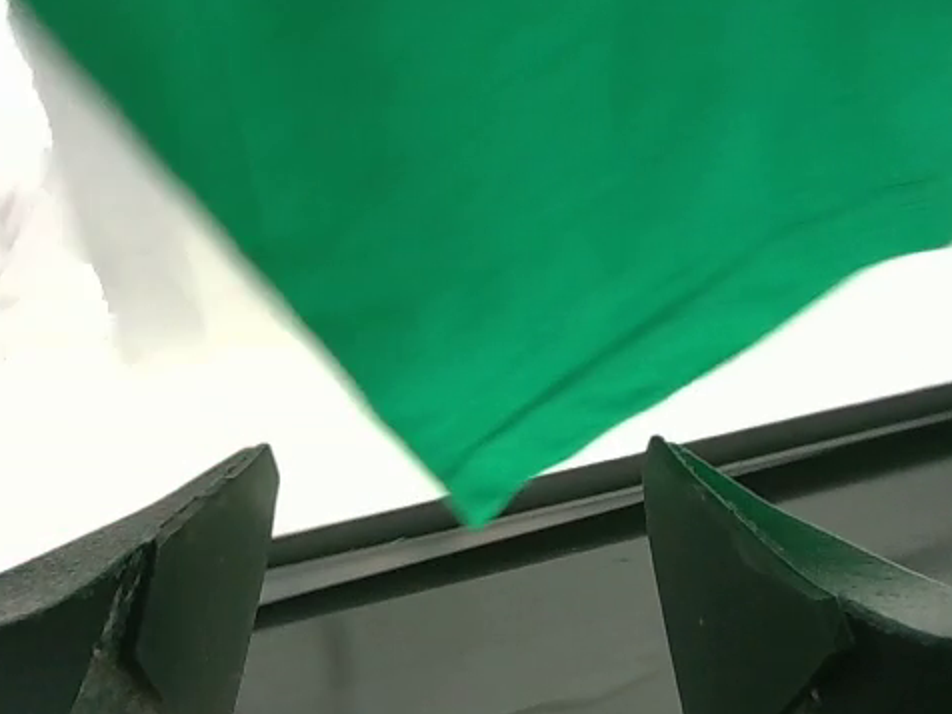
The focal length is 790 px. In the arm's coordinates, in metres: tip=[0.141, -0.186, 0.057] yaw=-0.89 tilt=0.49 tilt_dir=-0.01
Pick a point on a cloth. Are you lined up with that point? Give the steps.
Cloth: pixel (543, 143)
Going straight down, the gripper lands at: (399, 367)
Error right in the image ≈ 0.032 m
Error up in the image ≈ 0.050 m
Image right, in the arm's axes = (cos(yaw), sin(yaw)) = (cos(-0.89), sin(-0.89)) = (0.629, -0.777)
Image up, in the arm's axes = (-sin(yaw), cos(yaw)) = (0.777, 0.629)
Move = error right × image right + error up × image up = 0.032 × (0.629, -0.777) + 0.050 × (0.777, 0.629) = (0.059, 0.007) m
New position = tip + move = (0.141, -0.186) + (0.059, 0.007) = (0.200, -0.179) m
Length of the move = √(0.059² + 0.007²) = 0.059 m
Lined up (within 0.02 m)? 0.059 ≥ 0.02, so no
